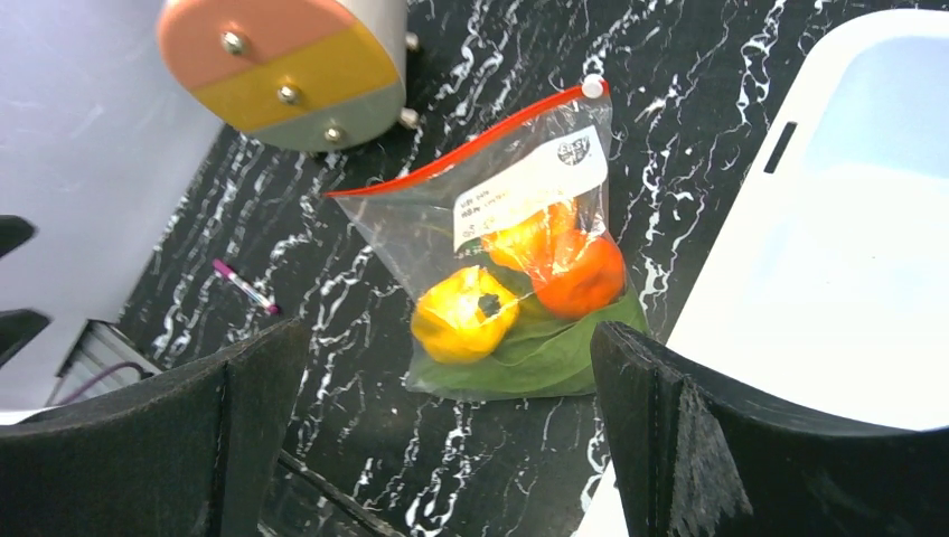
Question: What's the remaining forward stroke to the zipper?
A. 158 millimeters
B. 94 millimeters
C. 444 millimeters
D. 265 millimeters
Answer: D

Question: What's the remaining forward stroke to the food located at column 466, row 313?
A. 137 millimeters
B. 93 millimeters
C. 203 millimeters
Answer: A

Question: side-to-side offset of the zipper from fingertips
A. 88 millimeters to the left
B. 88 millimeters to the right
Answer: B

Question: How far across, left or right, is the food located at column 466, row 313 from the jaws?
Answer: 4 millimeters to the right

